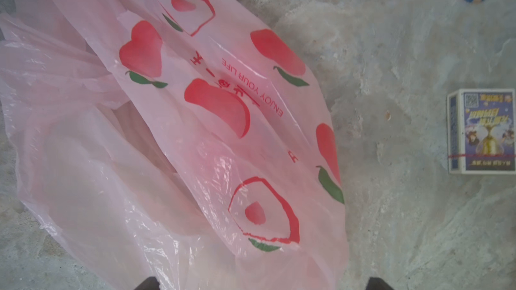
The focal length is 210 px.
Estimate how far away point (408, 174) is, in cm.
25.7
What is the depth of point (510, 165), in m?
0.235
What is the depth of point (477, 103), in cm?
24.0
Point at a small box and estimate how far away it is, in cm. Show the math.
Pixel: (481, 109)
Opposite edges: (481, 89), (483, 173)
Span in the image = sqrt((483 - 481)^2 + (173 - 89)^2) = 84 px
Physical span: about 8.9 cm
Depth = focal length * physical span / span in the image = 210 * 8.9 / 84 = 22.2 cm
